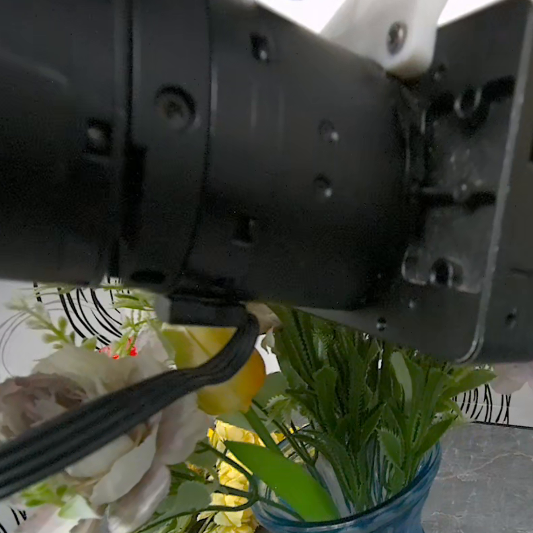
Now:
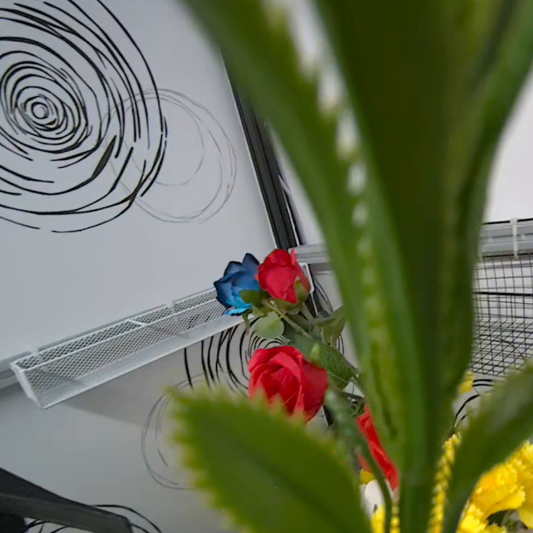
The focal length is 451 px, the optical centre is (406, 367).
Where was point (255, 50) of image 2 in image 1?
moved
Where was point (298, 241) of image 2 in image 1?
hidden
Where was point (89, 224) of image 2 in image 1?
out of view
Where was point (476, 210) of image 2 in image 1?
moved
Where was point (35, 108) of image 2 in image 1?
out of view
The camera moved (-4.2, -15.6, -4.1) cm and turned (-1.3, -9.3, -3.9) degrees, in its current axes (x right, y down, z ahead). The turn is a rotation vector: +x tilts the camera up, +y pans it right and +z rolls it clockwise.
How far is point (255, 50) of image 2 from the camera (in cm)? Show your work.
Same point in image 1: it moved, so can't triangulate
Estimated depth: about 5.9 cm
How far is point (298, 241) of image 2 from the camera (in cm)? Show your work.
Same point in image 1: hidden, so can't triangulate
Estimated depth: about 89.6 cm
